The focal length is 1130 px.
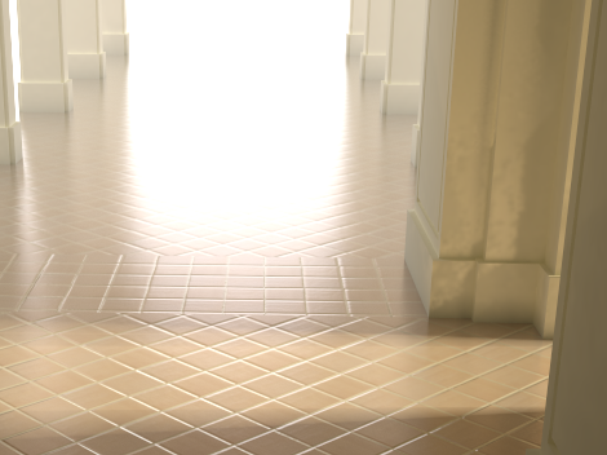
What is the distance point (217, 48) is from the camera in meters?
25.5

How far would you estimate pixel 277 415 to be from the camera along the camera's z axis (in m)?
6.38

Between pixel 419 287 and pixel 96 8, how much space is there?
1312 cm

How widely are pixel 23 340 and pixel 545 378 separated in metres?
3.38

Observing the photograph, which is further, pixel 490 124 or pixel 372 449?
pixel 490 124

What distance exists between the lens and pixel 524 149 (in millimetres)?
7786

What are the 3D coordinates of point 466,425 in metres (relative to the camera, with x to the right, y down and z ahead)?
(0.91, 1.11, 6.33)

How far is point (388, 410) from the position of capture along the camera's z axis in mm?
6503

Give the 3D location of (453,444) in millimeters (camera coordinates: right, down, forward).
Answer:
(808, 1166, 6099)

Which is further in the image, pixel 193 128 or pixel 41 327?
pixel 193 128

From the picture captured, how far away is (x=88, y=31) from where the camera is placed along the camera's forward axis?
2023 cm

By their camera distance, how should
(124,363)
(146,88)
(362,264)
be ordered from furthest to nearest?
(146,88) → (362,264) → (124,363)

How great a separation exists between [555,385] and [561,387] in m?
0.11

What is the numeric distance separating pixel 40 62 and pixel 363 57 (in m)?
6.32

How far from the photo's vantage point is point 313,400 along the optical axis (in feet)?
21.7

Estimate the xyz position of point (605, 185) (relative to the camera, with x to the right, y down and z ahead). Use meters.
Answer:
(1.10, -0.14, 4.30)

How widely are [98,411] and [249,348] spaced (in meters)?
1.37

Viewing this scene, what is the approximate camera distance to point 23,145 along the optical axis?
557 inches

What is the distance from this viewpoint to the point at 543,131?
305 inches

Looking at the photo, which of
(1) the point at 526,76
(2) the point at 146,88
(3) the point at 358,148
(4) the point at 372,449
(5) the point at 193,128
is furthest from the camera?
(2) the point at 146,88

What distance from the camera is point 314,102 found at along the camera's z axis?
17898 millimetres

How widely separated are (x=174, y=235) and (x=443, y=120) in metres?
3.04
